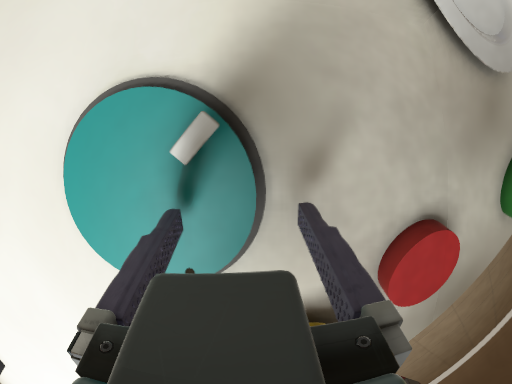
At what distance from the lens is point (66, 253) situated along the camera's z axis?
0.679 feet

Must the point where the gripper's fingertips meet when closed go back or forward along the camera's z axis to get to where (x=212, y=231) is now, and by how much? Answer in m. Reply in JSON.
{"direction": "forward", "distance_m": 0.021}

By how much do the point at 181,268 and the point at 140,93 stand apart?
14.6 cm

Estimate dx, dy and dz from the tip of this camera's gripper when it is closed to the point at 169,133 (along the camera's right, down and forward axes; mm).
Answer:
(-49, -58, -6)

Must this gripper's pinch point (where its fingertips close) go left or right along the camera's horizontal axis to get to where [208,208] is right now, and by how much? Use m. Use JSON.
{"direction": "left", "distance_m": 0.024}

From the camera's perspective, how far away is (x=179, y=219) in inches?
6.19

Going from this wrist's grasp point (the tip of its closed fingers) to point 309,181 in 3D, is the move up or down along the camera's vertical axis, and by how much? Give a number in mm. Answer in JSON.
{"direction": "up", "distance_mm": 26}

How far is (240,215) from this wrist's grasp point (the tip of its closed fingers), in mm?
17

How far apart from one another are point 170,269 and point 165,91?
0.147 m

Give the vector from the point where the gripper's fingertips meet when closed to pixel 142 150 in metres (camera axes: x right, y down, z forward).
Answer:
(-0.072, -0.048, -0.003)

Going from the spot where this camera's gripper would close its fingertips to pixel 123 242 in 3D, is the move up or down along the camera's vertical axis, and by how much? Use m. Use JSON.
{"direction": "down", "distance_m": 0.027}

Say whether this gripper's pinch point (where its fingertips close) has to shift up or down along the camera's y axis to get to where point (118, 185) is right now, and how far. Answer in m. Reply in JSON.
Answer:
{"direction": "up", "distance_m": 0.022}

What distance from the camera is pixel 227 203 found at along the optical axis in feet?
0.594

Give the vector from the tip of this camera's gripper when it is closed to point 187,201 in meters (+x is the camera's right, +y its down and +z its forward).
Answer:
(-0.040, -0.010, 0.012)

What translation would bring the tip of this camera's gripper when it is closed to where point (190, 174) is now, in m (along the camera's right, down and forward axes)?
(-0.036, -0.030, 0.005)

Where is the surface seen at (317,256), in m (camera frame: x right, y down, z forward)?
(0.032, 0.033, 0.120)

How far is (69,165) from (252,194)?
0.157 meters

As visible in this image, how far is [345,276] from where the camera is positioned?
0.296ft

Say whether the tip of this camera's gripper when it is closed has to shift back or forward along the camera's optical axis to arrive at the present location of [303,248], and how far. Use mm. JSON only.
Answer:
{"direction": "forward", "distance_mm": 46}

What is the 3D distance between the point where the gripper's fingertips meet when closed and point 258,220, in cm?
3.2
